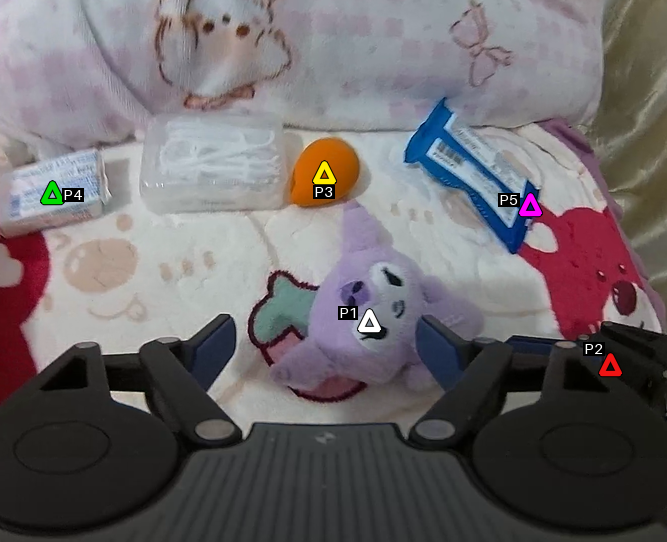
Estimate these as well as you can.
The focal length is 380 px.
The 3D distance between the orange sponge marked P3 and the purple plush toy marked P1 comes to 9.8 cm.
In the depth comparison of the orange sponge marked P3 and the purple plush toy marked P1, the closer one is the purple plush toy.
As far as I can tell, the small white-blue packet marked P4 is 17.9 cm from the camera.
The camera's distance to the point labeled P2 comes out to 15.3 cm.
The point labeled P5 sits 29.3 cm from the camera.
